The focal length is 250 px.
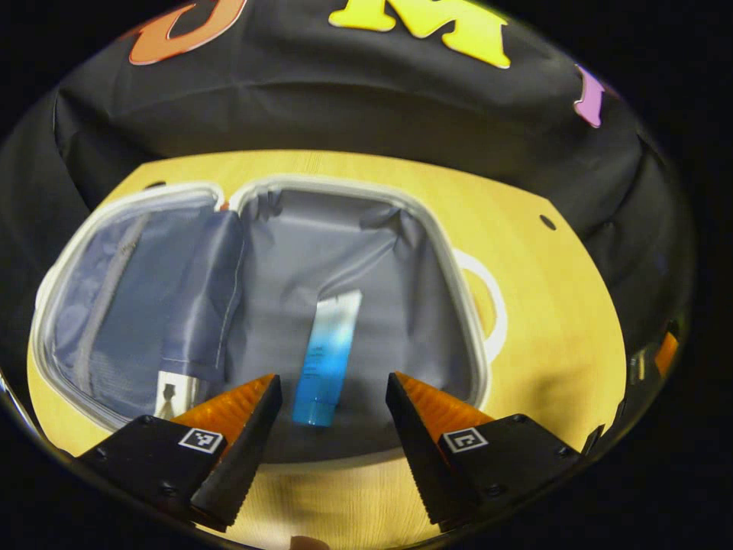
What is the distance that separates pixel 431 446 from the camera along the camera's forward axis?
6.9cm

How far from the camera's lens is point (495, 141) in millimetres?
397

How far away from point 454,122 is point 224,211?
0.45 meters

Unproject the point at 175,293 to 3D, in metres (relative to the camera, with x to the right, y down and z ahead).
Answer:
(-0.147, 0.016, 0.144)

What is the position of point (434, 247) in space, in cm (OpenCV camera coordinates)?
(6.6, -2.9, 22.6)

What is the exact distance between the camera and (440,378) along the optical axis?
17.9cm

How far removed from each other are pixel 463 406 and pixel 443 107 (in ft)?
1.64

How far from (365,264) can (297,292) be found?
0.08m

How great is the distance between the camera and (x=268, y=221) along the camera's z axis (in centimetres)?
25.3

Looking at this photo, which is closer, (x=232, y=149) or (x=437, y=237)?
(x=437, y=237)

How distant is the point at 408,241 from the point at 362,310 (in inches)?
4.02

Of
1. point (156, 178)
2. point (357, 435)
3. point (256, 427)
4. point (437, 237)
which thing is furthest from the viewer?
point (156, 178)

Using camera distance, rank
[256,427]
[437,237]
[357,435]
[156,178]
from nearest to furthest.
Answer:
[256,427] → [357,435] → [437,237] → [156,178]

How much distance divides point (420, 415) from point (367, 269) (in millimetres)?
187

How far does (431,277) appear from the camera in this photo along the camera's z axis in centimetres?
22.1

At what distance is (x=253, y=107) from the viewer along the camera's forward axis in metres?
0.29

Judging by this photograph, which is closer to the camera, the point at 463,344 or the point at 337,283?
the point at 463,344

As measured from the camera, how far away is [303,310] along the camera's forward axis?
0.21m

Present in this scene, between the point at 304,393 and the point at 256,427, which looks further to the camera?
the point at 304,393

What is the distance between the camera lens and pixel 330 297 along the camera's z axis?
0.23 meters

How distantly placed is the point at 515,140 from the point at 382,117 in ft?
1.03

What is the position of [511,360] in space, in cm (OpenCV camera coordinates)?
(17.3, 11.0, 22.9)

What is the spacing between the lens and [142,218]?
175mm
